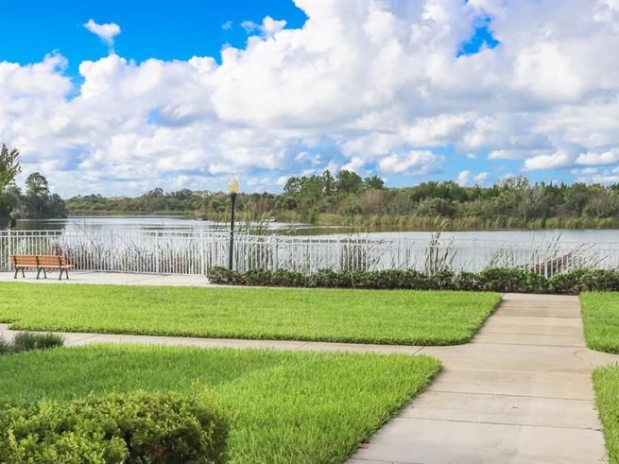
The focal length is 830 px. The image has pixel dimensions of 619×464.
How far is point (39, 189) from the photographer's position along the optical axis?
5182 cm

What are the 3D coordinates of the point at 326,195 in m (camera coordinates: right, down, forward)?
(0.76, -1.65, 37.33)

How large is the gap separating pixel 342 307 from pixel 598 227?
1799cm

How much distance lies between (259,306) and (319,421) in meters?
8.08

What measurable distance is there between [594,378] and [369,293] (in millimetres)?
8646

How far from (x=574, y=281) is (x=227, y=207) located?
11631 millimetres

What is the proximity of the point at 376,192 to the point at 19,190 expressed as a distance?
85.1 ft

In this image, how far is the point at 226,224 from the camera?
75.4 ft

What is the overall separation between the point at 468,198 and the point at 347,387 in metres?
28.1

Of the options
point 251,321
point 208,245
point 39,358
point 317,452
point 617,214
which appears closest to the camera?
point 317,452

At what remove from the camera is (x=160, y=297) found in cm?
1556

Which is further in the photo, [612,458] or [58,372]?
[58,372]

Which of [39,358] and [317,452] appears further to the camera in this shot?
[39,358]

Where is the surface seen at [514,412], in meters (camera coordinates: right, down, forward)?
(1.61, 1.42, 6.57)

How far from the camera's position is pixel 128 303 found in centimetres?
1445

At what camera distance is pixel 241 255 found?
2089 centimetres

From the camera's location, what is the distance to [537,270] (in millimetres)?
18159

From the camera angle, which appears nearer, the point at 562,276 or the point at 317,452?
the point at 317,452

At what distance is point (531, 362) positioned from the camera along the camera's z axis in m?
8.98

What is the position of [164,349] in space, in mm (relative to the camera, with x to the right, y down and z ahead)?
(-1629, 1320, 9338)

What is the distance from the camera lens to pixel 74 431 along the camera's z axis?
3.63m

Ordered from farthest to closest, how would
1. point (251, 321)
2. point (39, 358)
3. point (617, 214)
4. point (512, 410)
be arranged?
point (617, 214) → point (251, 321) → point (39, 358) → point (512, 410)

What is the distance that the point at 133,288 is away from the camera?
17.3 m
